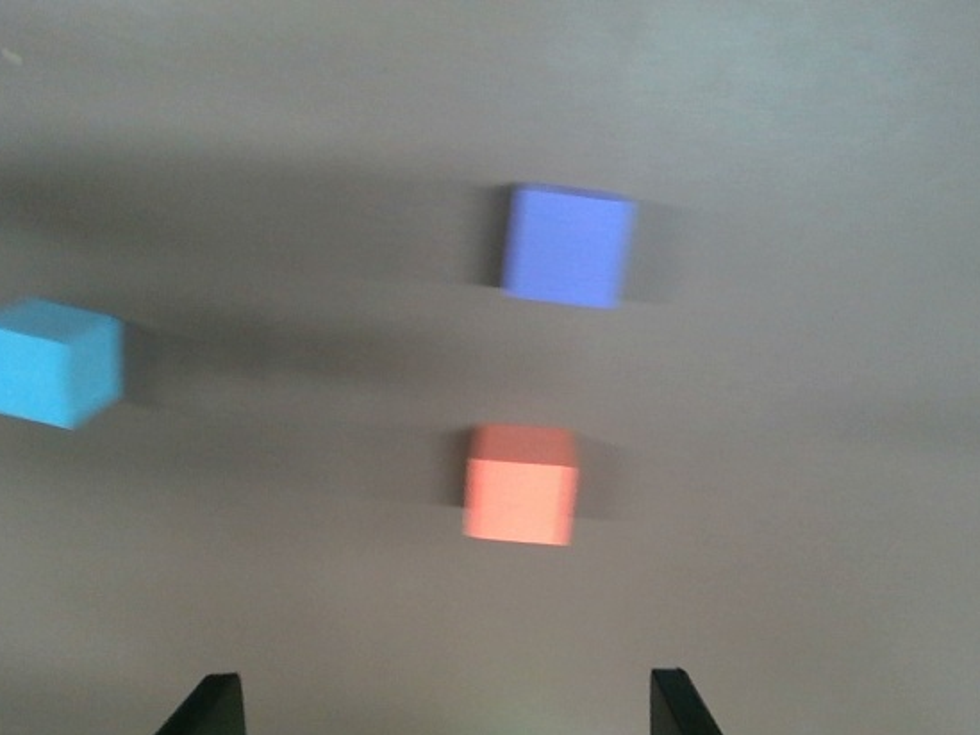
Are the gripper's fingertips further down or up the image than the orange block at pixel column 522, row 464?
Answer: down
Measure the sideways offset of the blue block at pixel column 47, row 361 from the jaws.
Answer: 26.7 centimeters to the left
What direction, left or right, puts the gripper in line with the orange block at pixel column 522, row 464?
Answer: right
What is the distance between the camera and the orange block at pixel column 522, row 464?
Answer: 44.1 centimeters
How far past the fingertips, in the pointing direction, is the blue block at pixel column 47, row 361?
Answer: 27.8 centimeters
